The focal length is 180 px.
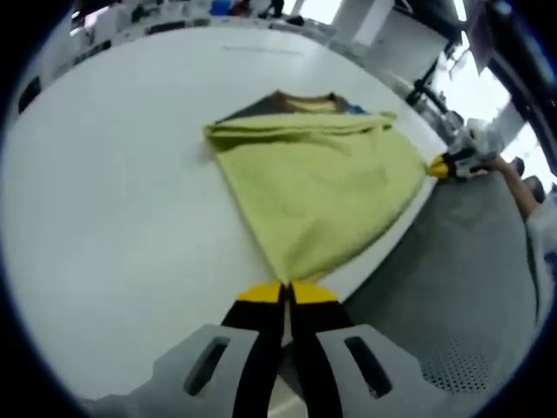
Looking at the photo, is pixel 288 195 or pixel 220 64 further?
pixel 220 64

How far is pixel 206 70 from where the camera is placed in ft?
0.840

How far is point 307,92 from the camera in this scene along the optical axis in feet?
0.968

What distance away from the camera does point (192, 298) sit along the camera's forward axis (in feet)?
0.332

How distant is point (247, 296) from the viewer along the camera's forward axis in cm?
8.9

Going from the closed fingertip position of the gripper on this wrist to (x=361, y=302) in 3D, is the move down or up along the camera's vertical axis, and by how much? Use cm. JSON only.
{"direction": "down", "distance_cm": 3.8}

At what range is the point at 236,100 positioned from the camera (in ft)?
0.723

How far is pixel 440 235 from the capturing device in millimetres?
224

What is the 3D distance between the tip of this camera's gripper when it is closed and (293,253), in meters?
0.019

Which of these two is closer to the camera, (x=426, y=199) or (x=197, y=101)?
(x=197, y=101)

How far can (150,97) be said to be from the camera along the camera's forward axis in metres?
0.182

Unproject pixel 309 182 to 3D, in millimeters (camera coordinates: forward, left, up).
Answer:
(167, -22, 21)

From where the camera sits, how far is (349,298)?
137mm

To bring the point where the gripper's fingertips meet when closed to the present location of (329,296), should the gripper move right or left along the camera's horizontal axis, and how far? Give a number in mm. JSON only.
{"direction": "right", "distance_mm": 26}

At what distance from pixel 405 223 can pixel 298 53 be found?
62.6cm

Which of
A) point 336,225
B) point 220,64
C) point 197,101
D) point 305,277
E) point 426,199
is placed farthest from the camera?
point 220,64

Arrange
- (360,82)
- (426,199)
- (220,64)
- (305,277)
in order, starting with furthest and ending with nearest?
(360,82) → (220,64) → (426,199) → (305,277)

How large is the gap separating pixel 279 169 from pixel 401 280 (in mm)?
177

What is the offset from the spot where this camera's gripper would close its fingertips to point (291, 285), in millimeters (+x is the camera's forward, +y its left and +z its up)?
(-16, -6, 1)

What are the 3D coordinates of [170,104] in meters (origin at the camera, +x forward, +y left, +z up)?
(0.184, 0.153, 0.134)

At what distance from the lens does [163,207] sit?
12.4cm

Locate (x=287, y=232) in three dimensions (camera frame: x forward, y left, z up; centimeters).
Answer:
(13.6, -0.2, -2.0)

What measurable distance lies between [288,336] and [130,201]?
163mm

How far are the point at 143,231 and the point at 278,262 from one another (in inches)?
4.19

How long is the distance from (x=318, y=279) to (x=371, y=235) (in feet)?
0.221

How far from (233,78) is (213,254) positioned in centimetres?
28.7
